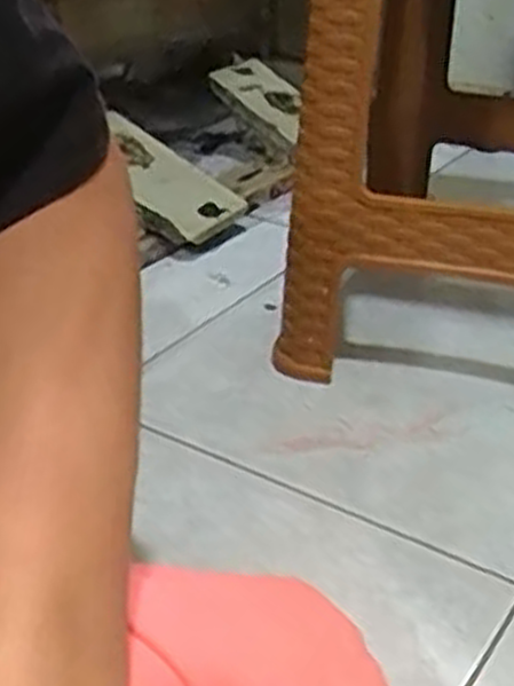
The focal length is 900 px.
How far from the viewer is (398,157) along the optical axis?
0.99m

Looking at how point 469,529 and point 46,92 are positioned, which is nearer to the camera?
point 46,92

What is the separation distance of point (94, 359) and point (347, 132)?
1.368 feet

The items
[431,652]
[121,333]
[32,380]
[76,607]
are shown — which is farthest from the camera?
[431,652]

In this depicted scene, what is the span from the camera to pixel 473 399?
0.75 meters

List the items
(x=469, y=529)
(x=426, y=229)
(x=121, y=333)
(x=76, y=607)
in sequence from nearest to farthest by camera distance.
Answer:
(x=76, y=607) < (x=121, y=333) < (x=469, y=529) < (x=426, y=229)

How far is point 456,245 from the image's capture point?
696 mm

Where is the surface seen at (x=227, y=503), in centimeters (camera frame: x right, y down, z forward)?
(-2.1, 11.6, 65.7)

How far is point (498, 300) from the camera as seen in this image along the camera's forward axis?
0.90 metres

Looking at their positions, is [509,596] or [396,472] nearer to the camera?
[509,596]

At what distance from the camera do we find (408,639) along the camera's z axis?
0.55m

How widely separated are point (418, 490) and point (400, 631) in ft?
0.43

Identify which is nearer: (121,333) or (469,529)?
(121,333)

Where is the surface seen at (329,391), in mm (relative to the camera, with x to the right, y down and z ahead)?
(63, 41, 774)

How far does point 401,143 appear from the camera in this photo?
3.202 feet

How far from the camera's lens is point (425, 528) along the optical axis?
2.065ft

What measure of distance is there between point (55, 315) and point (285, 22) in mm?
1099

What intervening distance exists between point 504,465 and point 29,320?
46.3 centimetres

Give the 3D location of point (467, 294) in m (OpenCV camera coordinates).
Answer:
(0.220, -0.050, 0.926)

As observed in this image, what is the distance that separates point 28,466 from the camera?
28.3cm

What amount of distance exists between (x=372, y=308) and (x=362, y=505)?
0.30 meters

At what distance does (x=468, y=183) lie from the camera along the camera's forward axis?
47.74 inches

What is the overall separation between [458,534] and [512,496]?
0.06 m
